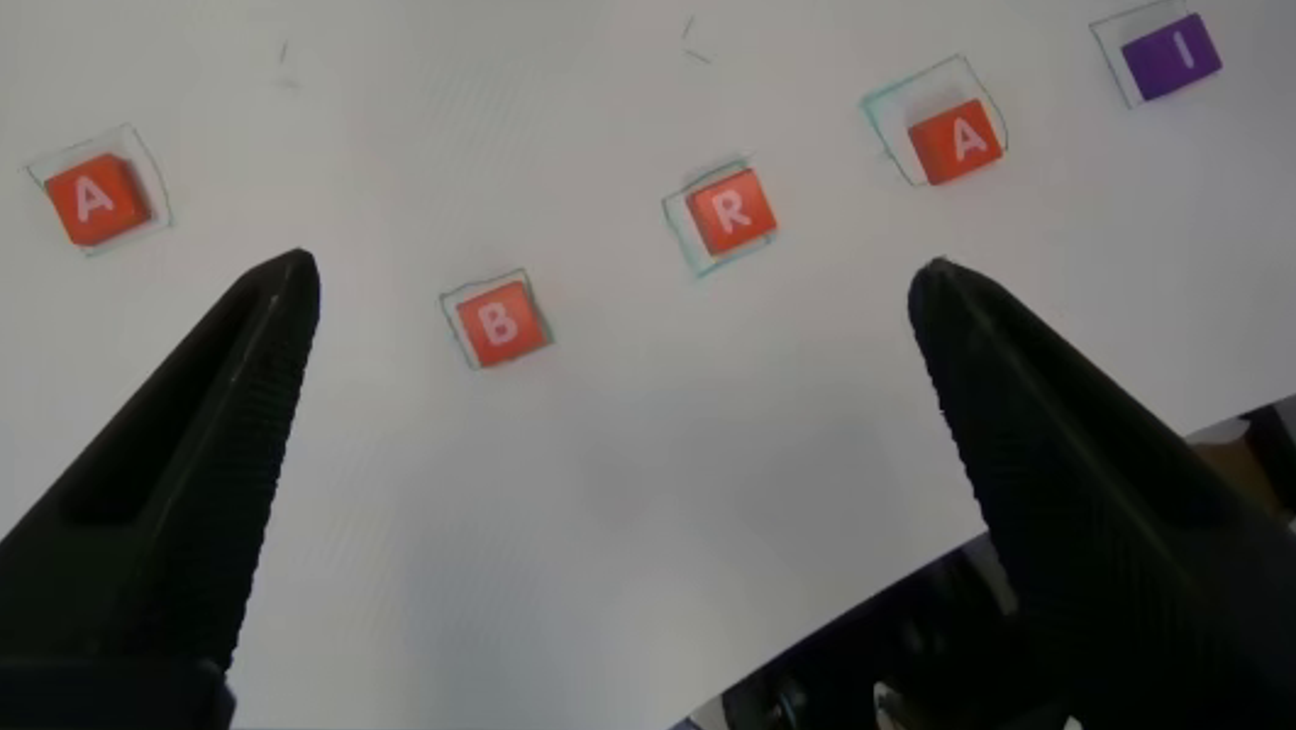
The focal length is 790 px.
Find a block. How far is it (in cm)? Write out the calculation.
Pixel: (955, 140)
Opposite edges: (921, 158), (990, 127)
Span in the image = √((990 - 921)² + (158 - 127)²) = 76 px
Real span ≈ 3.3 cm
Depth = focal length × real span / span in the image = 790 × 3.3 / 76 = 34.3 cm
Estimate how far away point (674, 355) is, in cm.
35.8
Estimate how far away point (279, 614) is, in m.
0.343
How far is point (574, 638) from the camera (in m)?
0.350
